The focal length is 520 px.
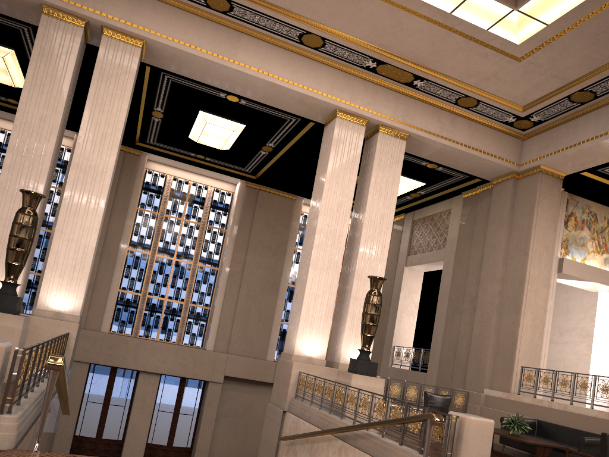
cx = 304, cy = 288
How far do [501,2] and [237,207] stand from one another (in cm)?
1046

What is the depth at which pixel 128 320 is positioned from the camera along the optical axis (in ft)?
54.0

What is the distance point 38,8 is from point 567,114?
1073 cm

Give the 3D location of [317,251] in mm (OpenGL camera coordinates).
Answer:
(277, 772, -10852)

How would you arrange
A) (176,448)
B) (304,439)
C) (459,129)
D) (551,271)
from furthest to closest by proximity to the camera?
(176,448) > (551,271) > (459,129) > (304,439)

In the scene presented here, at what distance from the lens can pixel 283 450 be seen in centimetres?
980

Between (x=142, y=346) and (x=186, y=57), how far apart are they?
8634mm

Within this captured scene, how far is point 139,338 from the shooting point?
1605 centimetres

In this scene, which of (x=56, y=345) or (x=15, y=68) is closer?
(x=56, y=345)

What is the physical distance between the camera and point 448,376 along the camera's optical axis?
13692mm

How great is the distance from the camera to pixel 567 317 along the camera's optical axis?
17390 mm

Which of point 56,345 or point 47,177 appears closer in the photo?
point 56,345

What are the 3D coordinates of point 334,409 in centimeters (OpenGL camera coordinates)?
(55, -220, -958)

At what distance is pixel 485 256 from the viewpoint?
42.9 feet

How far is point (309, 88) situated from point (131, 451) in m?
11.4

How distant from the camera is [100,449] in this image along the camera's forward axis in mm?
15514

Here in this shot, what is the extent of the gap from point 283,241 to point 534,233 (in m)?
8.27

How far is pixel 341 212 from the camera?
11084 millimetres

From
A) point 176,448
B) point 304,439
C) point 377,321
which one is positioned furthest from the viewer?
point 176,448

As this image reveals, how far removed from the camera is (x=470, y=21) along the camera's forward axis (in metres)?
9.13

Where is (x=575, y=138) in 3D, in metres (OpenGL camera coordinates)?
(5.77, 3.18, -11.13)

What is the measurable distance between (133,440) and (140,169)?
8.23 metres
